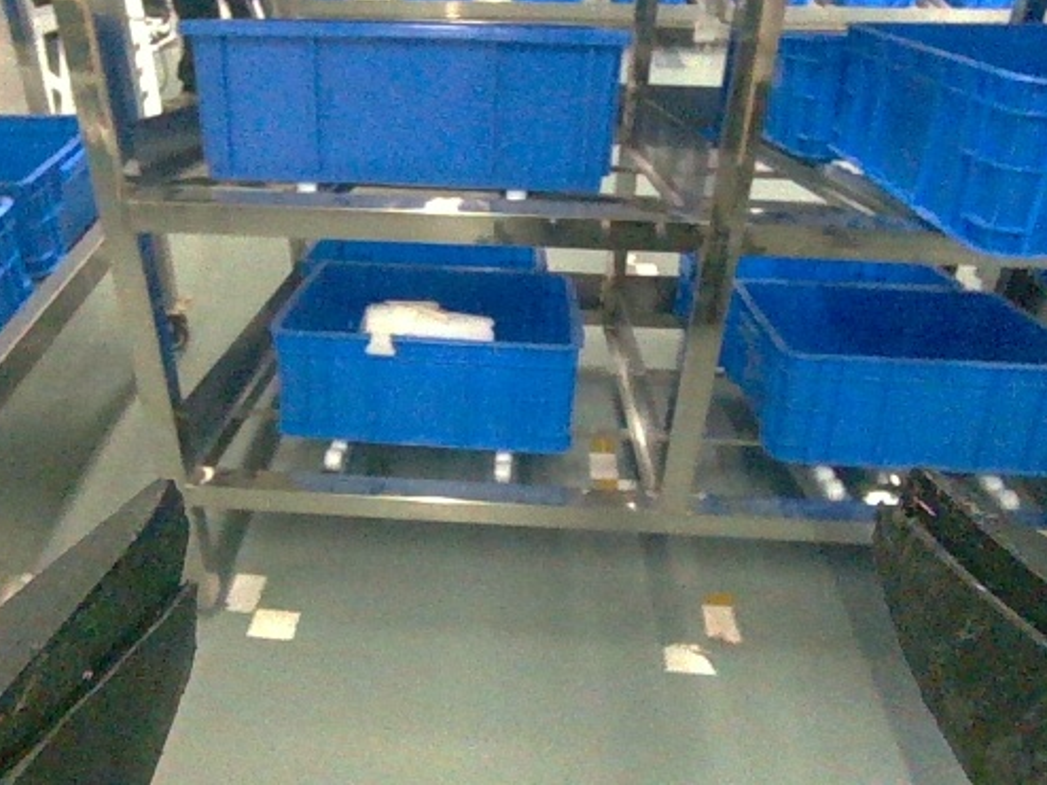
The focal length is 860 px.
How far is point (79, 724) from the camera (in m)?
0.07
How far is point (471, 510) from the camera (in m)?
1.12
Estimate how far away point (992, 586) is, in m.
0.09
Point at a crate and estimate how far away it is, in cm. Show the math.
Location: (446, 393)
Opposite edges: (277, 349), (575, 364)
Size in the image = √((575 − 277)² + (364 − 349)²) = 298 px
Physical size ≈ 40.1 cm
Depth = focal length × physical size ÷ size in the image = 860 × 40.1 ÷ 298 = 115.7 cm
